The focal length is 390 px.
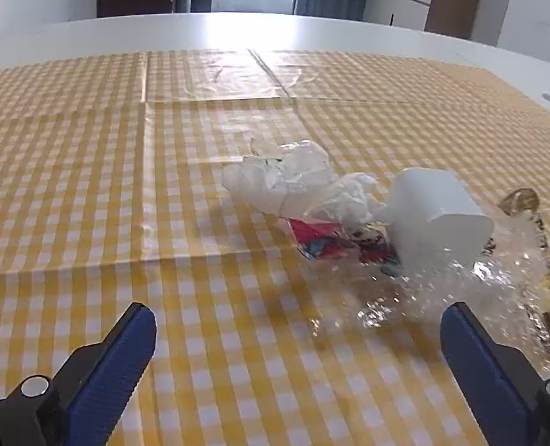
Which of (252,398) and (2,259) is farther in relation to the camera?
(2,259)

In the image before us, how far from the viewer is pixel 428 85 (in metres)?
0.651

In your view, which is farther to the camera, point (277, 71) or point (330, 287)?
point (277, 71)

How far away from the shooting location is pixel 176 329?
0.233 meters

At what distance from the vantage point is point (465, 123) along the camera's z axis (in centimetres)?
54.1

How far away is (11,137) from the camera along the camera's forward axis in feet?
1.261

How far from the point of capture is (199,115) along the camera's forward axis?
454 millimetres

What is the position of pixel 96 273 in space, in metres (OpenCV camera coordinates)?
(-0.126, 0.037, 0.255)

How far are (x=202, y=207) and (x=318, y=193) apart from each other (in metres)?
0.107

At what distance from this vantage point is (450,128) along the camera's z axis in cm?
51.5

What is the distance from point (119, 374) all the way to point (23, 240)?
0.241 m

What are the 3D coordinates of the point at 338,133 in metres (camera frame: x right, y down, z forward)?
(0.075, -0.107, 0.454)

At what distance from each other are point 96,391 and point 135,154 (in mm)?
331

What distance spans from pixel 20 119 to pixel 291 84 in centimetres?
39.1

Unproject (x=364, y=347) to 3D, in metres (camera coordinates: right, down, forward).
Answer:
(0.056, 0.079, 0.235)

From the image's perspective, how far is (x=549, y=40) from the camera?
6.814ft

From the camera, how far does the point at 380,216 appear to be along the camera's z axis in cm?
25.9

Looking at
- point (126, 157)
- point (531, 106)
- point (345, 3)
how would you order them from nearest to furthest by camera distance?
point (126, 157) → point (531, 106) → point (345, 3)

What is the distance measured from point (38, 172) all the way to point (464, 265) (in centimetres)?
38.1

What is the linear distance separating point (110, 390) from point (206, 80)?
52.8 cm

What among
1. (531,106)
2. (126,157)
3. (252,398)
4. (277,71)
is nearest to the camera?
(252,398)

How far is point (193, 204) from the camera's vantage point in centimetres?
32.5

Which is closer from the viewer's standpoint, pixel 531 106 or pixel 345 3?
pixel 531 106
